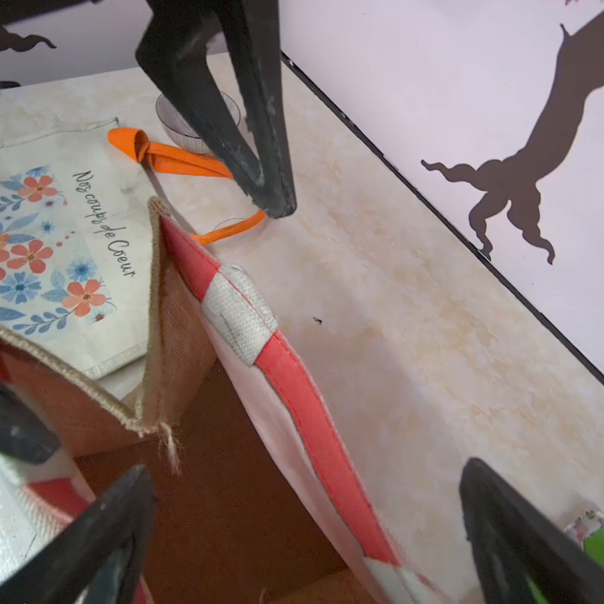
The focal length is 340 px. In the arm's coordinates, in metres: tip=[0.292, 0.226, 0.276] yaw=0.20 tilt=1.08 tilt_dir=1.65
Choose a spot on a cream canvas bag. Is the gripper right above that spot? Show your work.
Cream canvas bag: pixel (18, 245)
Where the gripper would land: (240, 522)
Offset right in the image ≈ -0.275 m
Offset up in the image ≈ 0.236 m
Image right, in the arm's axes = (cos(yaw), sin(yaw)) = (cos(0.20), sin(0.20)) = (0.980, 0.199)
Image up, in the arm's axes = (-sin(yaw), cos(yaw)) = (-0.199, 0.980)
Move = offset right * image right + offset up * image up = -0.275 * (0.980, 0.199) + 0.236 * (-0.199, 0.980) = (-0.316, 0.177) m
Target = tip + move = (0.292, 0.226) + (-0.316, 0.177) = (-0.024, 0.403) m
Distance to move = sqrt((-0.316)^2 + 0.177^2) = 0.362 m
Lined up (within 0.02 m)? 0.362 >= 0.02, so no
